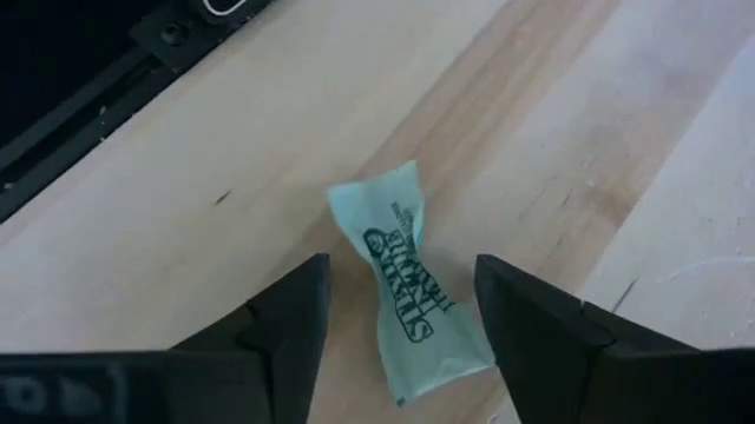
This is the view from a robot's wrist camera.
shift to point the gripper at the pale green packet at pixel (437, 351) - Right 5 mm and down 12 mm.
